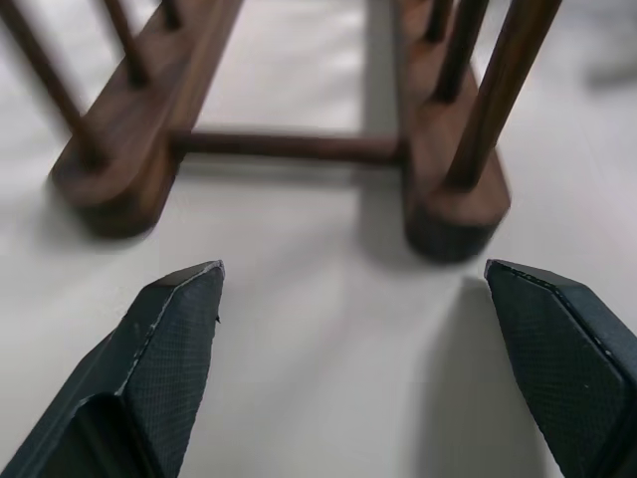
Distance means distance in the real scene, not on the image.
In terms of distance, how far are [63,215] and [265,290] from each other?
6.7cm

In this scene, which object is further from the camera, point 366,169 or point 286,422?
point 366,169

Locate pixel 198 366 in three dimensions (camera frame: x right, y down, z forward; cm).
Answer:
(-2.5, 2.7, 8.3)

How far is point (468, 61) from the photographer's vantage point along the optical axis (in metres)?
0.111

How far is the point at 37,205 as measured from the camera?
118 mm

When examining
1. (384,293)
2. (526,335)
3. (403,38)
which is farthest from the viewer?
(403,38)

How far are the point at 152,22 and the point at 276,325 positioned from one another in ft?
0.447

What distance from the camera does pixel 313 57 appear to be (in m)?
0.164

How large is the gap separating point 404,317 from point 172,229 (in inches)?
2.72

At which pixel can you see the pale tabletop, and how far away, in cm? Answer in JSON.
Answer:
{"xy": [308, 397], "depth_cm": 8.8}

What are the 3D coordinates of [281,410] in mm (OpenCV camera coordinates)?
(-8, 38, 86)

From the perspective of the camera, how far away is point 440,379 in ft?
0.298

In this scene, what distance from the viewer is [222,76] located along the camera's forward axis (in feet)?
0.519

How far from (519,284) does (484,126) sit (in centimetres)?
3.4

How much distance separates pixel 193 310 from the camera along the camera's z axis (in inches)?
3.23

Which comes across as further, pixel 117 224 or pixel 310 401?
pixel 117 224

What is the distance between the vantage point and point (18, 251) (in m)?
0.109

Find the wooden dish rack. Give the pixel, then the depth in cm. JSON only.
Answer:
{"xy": [289, 144], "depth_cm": 11.8}

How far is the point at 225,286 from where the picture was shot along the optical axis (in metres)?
0.103
